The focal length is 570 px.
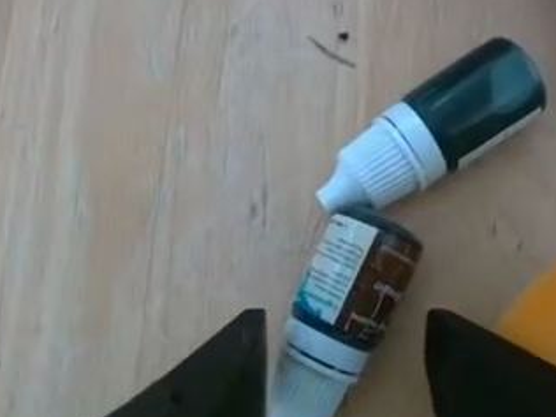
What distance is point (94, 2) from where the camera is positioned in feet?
0.50

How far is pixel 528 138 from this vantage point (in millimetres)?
126

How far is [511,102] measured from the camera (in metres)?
0.12

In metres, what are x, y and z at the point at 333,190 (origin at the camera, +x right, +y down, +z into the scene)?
(0.012, -0.004, 0.120)

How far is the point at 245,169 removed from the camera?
0.14 m

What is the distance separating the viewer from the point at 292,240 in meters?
0.13

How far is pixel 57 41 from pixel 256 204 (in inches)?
2.75

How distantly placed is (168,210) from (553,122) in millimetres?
90

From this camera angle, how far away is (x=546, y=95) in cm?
12.8

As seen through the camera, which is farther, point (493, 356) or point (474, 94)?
point (474, 94)

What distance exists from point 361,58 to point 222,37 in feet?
0.12

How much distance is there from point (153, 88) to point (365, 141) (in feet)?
0.19

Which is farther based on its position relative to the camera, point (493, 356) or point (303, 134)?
point (303, 134)

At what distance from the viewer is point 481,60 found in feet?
0.38

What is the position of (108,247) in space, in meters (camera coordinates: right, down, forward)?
(-0.040, 0.009, 0.136)

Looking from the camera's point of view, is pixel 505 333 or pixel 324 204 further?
pixel 324 204

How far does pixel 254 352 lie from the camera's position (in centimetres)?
8.7
